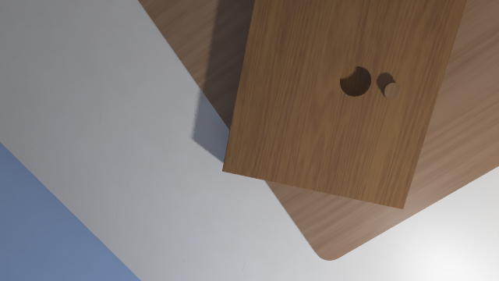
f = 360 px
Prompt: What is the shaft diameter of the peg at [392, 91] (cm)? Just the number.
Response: 1.5

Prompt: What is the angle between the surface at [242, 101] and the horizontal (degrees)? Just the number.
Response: 0

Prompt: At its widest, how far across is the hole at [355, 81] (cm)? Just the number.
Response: 2.9

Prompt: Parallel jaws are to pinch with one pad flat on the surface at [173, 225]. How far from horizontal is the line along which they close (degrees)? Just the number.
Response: 90

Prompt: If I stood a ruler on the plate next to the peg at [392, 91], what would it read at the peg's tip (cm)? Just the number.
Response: 0.7

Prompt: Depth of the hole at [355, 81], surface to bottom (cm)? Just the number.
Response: 1.2

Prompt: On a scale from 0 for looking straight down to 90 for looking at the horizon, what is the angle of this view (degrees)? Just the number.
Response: 12

